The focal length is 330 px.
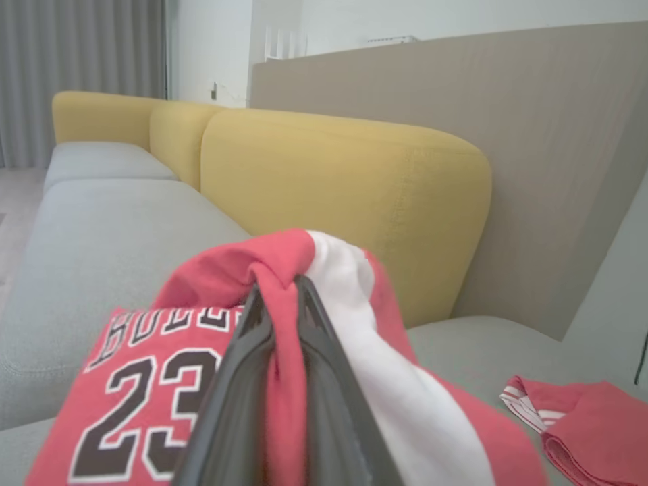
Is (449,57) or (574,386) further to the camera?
(449,57)

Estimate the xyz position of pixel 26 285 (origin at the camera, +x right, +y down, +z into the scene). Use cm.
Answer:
(-52.8, 7.4, 51.4)

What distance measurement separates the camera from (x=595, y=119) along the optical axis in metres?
0.625

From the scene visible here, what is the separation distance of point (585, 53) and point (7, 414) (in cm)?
106.7

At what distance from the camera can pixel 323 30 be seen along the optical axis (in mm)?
1575

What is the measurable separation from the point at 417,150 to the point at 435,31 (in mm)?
765

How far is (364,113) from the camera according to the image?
106.5cm

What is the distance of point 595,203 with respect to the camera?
0.640 meters

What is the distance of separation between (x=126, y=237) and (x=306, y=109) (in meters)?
0.879

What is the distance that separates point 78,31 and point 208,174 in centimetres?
247.0

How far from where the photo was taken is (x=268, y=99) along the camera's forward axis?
154.6 centimetres

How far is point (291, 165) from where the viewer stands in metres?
0.824

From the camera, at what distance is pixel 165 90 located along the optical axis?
3048mm

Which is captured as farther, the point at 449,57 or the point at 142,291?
the point at 449,57

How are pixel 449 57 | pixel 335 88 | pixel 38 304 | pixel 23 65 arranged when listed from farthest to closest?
pixel 23 65, pixel 335 88, pixel 449 57, pixel 38 304

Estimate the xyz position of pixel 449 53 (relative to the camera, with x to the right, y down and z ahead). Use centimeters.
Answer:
(29.5, -44.9, 83.1)

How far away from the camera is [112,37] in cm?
268.4

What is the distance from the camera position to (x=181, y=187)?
4.255 ft

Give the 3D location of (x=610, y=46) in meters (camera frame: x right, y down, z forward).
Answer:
(0.481, -0.330, 0.598)

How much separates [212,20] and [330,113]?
1.367m

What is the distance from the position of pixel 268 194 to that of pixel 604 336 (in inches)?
35.61

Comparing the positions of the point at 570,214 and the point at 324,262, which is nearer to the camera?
the point at 324,262

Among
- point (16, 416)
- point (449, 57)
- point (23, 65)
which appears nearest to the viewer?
point (16, 416)
